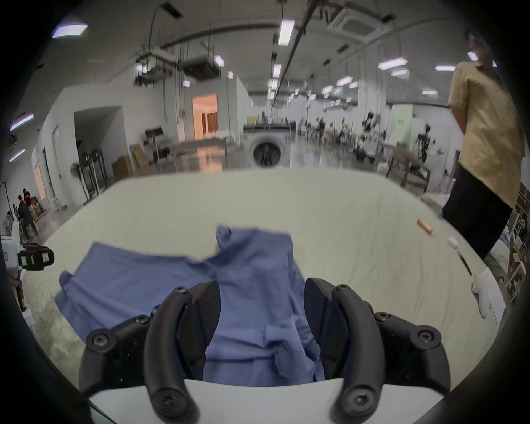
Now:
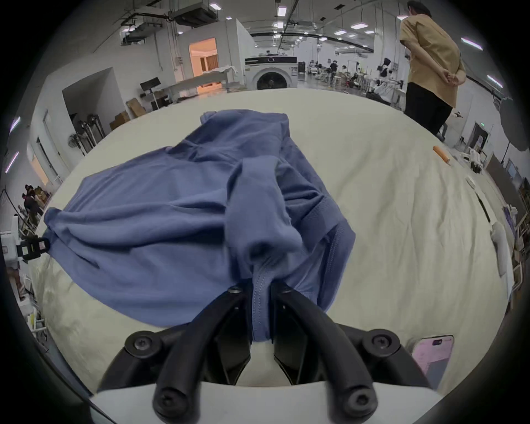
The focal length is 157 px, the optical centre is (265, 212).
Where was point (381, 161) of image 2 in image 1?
[367, 268]
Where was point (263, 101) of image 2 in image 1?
[265, 193]
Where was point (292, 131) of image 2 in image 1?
[295, 244]
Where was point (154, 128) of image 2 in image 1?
[163, 209]
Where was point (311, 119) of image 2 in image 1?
[310, 224]
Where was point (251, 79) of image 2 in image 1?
[248, 147]
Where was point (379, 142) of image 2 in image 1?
[367, 242]
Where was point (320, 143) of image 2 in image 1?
[318, 259]
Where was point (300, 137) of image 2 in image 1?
[302, 253]
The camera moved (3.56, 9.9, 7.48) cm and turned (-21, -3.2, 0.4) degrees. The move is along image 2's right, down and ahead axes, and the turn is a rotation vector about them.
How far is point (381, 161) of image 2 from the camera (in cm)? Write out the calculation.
Match in image 1: (367, 268)
Lens distortion: too large to triangulate
Depth ≈ 20.9 cm
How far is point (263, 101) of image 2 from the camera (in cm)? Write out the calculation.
Match in image 1: (265, 193)
Lens distortion: too large to triangulate
Depth ≈ 43.9 cm
